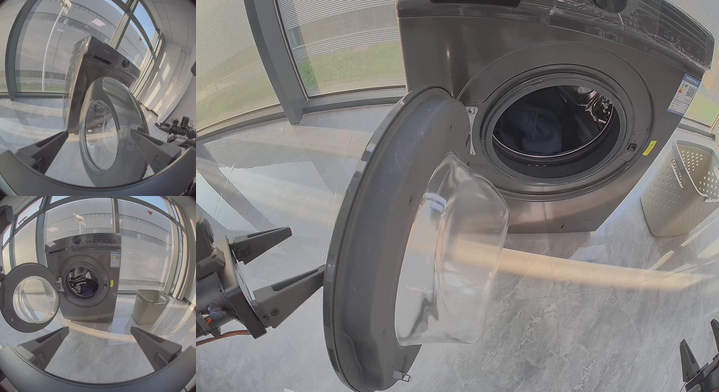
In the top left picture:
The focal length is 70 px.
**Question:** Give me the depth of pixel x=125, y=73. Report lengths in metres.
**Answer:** 0.468 m.

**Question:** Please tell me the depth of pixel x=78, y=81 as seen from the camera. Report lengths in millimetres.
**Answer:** 340 mm.

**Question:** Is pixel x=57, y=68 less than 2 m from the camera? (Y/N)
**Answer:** Y.

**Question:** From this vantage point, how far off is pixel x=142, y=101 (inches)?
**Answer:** 95.0 in.

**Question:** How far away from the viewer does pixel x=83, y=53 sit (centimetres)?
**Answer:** 27.1 cm.

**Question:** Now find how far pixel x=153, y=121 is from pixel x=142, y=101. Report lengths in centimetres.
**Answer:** 97.6 cm.

